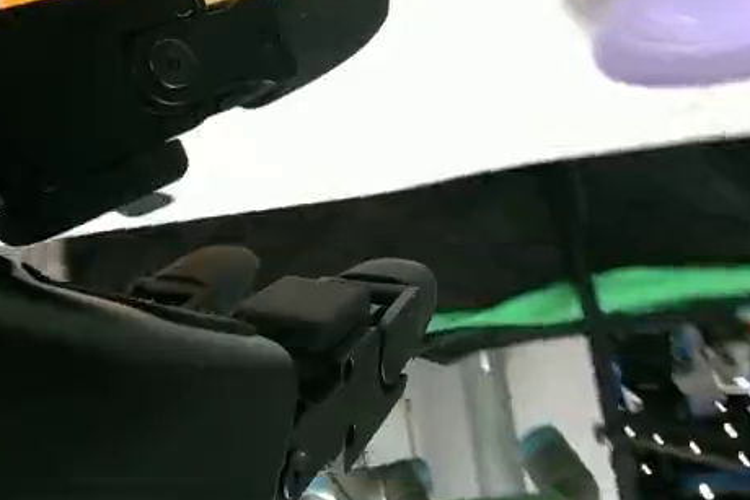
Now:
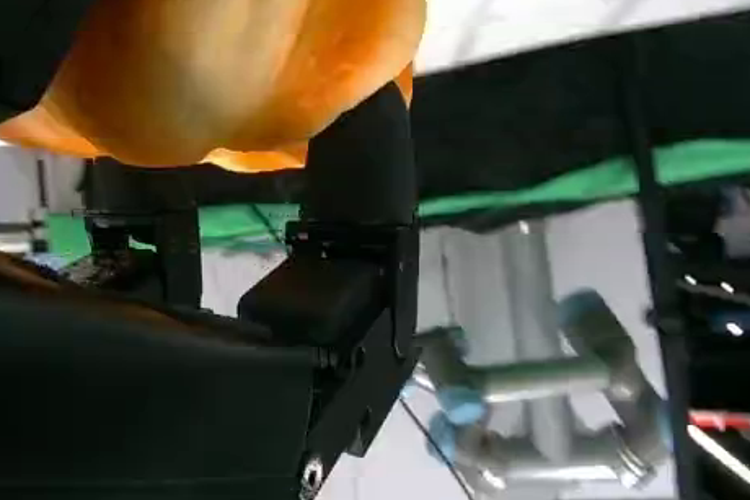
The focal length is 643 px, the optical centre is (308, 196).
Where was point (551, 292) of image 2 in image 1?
[513, 431]
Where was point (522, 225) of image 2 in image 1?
[483, 362]
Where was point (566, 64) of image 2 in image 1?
[513, 198]
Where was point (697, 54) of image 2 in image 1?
[622, 193]
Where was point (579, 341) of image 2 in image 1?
[541, 477]
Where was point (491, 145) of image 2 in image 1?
[449, 269]
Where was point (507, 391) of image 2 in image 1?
out of view
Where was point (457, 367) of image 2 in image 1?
out of view
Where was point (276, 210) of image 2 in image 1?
hidden
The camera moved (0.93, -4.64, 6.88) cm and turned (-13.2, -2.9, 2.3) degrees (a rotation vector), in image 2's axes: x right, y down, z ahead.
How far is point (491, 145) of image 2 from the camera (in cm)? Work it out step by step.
Match in image 1: (449, 269)
Lens distortion: small
With the camera's turn undone = (449, 269) rotated by (13.2, 2.9, -2.3) degrees = (484, 114)
Disparity in y = 114 - 145 = -31 px
Pixels from centre = 114 - 196 = -82 px
Depth = (focal length * move down - pixels from centre * move ahead) / disparity = (643 * (-4.64) - (-82) * 6.88) / (-31) = (-2983.52 - (-564.16)) / (-31) = -2419.36 / (-31) = 78.0 cm
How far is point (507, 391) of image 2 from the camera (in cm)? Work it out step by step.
Match in image 1: out of view, so can't triangulate
Depth by eye: about 122.4 cm
